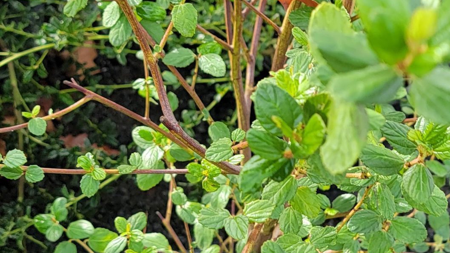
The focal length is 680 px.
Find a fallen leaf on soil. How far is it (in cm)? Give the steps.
Location: (82, 143)
Opposite edges: (60, 137), (120, 152)
Apparent size = sqrt((120 - 60)^2 + (152 - 137)^2) = 62 px
True size: about 7.2 cm
Distance = focal length * true size / apparent size = 680 * 7.2 / 62 = 79.0 cm
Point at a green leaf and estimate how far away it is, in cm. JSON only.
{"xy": [383, 18], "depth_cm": 30.2}
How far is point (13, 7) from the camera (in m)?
0.72
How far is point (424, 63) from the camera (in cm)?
30.3
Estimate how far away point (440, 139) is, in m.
0.40
